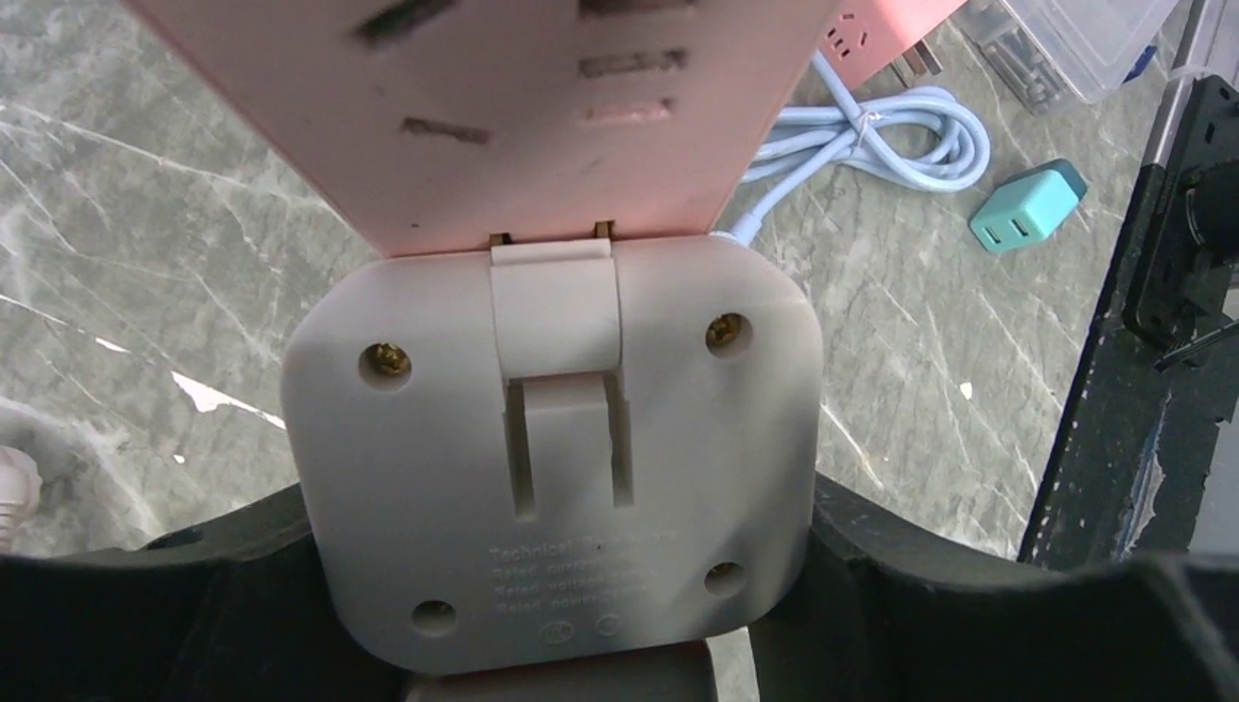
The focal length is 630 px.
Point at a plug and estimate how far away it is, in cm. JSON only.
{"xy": [1030, 205], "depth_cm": 33.8}
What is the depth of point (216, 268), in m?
0.258
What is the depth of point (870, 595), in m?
0.066
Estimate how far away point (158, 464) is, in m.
0.247
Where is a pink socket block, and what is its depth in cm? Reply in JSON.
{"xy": [475, 117], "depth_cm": 5.7}
